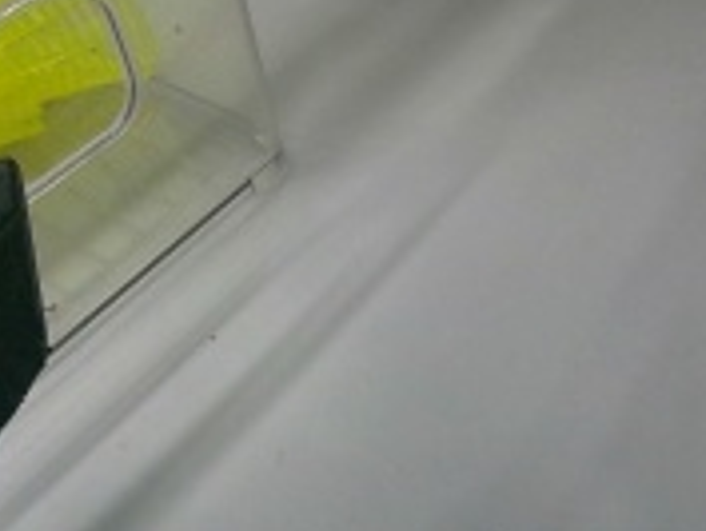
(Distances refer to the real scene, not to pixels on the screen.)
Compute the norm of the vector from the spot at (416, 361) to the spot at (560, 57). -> Best guess: 98 mm.
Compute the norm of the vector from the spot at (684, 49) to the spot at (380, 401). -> Best guess: 123 mm.
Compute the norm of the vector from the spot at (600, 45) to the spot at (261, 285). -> Best guess: 108 mm.
